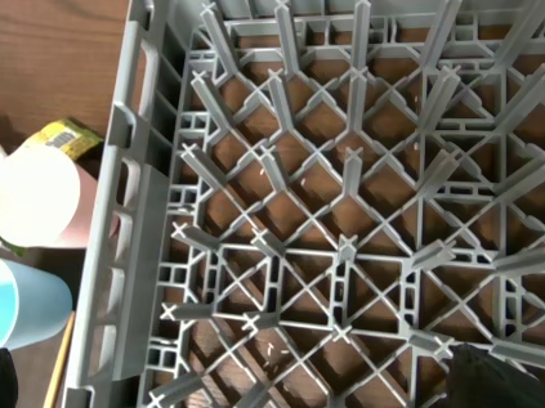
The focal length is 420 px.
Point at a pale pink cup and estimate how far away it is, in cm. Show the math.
Position in the image: (43, 193)
Endpoints: (34, 247), (50, 146)
Span in the image = √((50 - 34)² + (247 - 146)²) = 102 px
Physical span ≈ 7.6 cm
Depth = focal length × physical span / span in the image = 420 × 7.6 / 102 = 31.3 cm
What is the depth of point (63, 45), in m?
0.438
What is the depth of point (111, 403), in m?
0.300
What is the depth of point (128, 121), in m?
0.303
